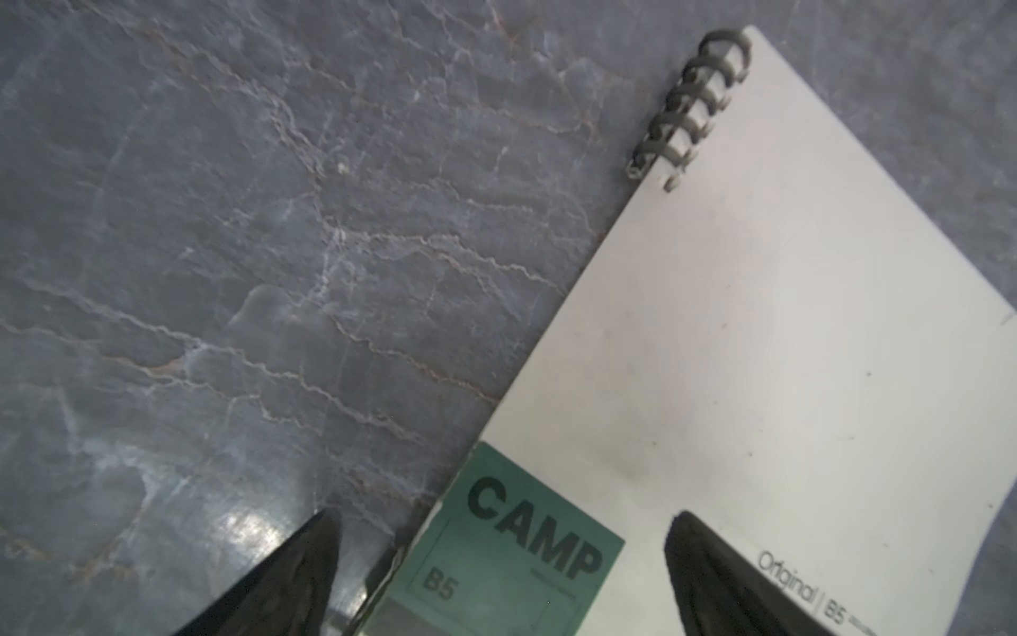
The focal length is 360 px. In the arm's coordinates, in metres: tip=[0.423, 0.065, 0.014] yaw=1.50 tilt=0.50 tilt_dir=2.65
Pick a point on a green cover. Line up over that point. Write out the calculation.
Green cover: pixel (510, 559)
Where the gripper would land: (501, 510)
Error right in the image ≈ 0.002 m
Error up in the image ≈ -0.013 m
Image right, in the arm's axes = (cos(yaw), sin(yaw)) = (cos(1.50), sin(1.50)) = (0.071, 0.997)
Image up, in the arm's axes = (-sin(yaw), cos(yaw)) = (-0.997, 0.071)
Move = error right × image right + error up × image up = 0.002 × (0.071, 0.997) + (-0.013) × (-0.997, 0.071) = (0.013, 0.001) m
Goal = tip + move = (0.423, 0.065) + (0.013, 0.001) = (0.436, 0.066) m
Length of the move = √(0.013² + 0.001²) = 0.013 m
Lined up to begin with (within 0.02 m)? 0.013 < 0.02, so yes
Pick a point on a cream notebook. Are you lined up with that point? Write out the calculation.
Cream notebook: pixel (768, 376)
Where the gripper would land: (501, 510)
Error right in the image ≈ 0.088 m
Error up in the image ≈ 0.033 m
Image right, in the arm's axes = (cos(yaw), sin(yaw)) = (cos(1.50), sin(1.50)) = (0.071, 0.997)
Image up, in the arm's axes = (-sin(yaw), cos(yaw)) = (-0.997, 0.071)
Move = error right × image right + error up × image up = 0.088 × (0.071, 0.997) + 0.033 × (-0.997, 0.071) = (-0.027, 0.090) m
Goal = tip + move = (0.423, 0.065) + (-0.027, 0.090) = (0.396, 0.155) m
Length of the move = √((-0.027)² + 0.090²) = 0.094 m
Lined up (within 0.02 m)? 0.094 ≥ 0.02, so no
